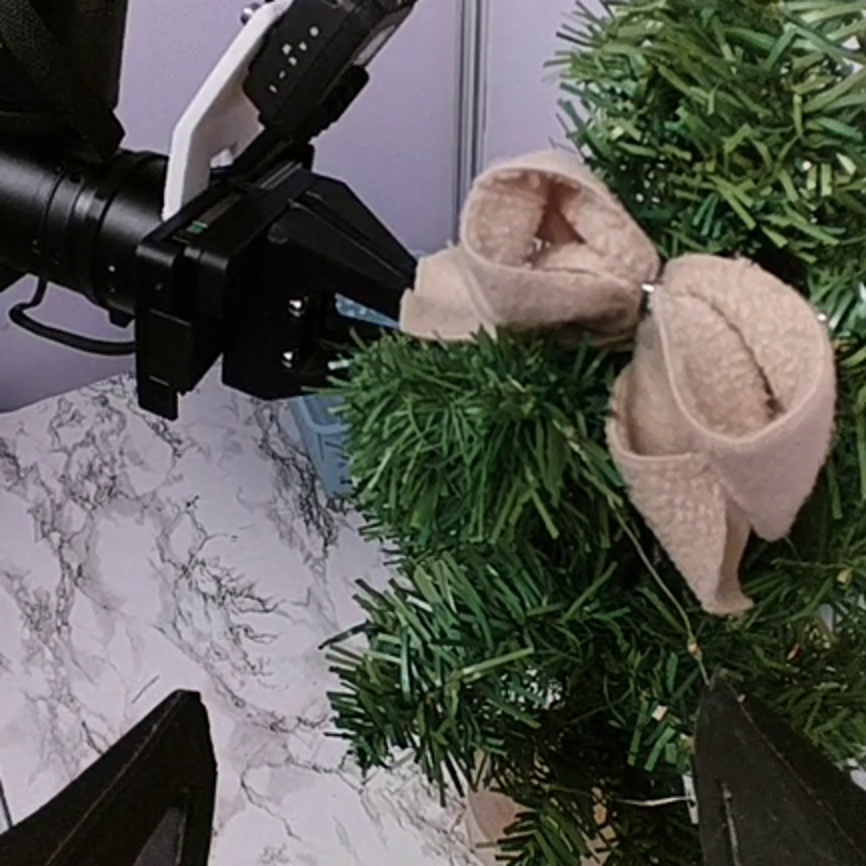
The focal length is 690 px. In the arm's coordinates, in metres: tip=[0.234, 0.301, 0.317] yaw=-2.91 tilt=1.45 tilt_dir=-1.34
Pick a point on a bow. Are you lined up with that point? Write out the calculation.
Bow: at (721, 417)
Spot straight below the gripper: below the picture
Offset right in the picture ≈ 0.043 m
Offset up in the picture ≈ 0.033 m
Picture right, in the arm's axes = (cos(yaw), sin(yaw)) = (cos(-2.91), sin(-2.91)) = (-0.973, -0.230)
Picture up, in the arm's axes = (-sin(yaw), cos(yaw)) = (0.230, -0.973)
Move = offset right × picture right + offset up × picture up = 0.043 × (-0.973, -0.230) + 0.033 × (0.230, -0.973) = (-0.034, -0.042) m
Goal = tip + move = (0.234, 0.301) + (-0.034, -0.042) = (0.200, 0.259) m
Distance to move = √((-0.034)² + (-0.042)²) = 0.054 m
Lined up (within 0.02 m)? 0.054 ≥ 0.02, so no
